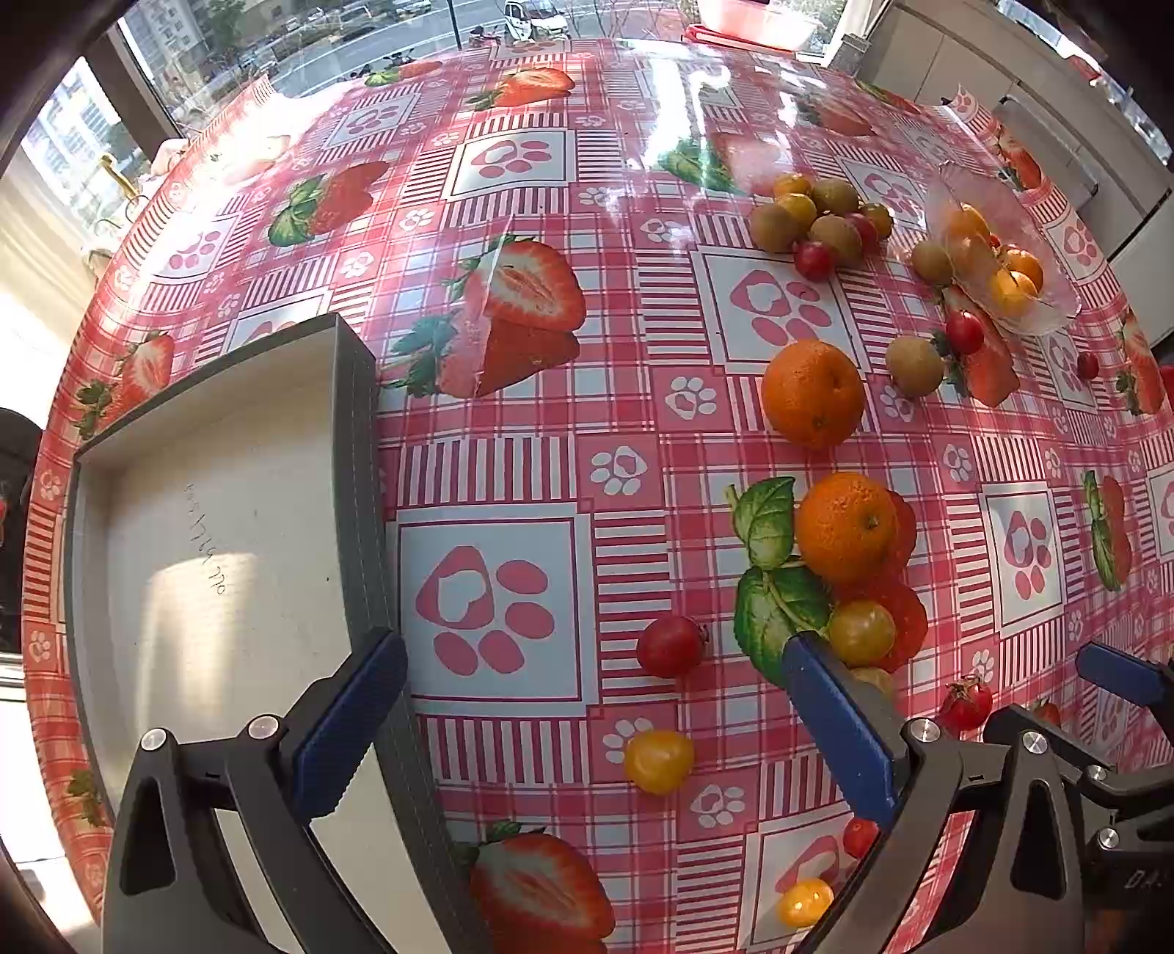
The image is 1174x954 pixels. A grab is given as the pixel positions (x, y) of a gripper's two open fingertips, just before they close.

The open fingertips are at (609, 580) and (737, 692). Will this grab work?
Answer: Yes

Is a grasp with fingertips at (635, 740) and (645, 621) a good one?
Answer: No

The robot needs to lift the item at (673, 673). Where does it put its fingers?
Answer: [[636, 703], [694, 586]]

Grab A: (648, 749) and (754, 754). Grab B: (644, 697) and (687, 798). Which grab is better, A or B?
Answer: B

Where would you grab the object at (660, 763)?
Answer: [[592, 776], [720, 728]]

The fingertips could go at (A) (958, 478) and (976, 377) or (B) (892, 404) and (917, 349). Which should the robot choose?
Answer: B

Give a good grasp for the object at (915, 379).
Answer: [[868, 352], [941, 396]]

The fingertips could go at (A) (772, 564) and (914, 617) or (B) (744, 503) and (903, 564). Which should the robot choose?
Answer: B

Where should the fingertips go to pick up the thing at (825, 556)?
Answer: [[755, 511], [897, 549]]

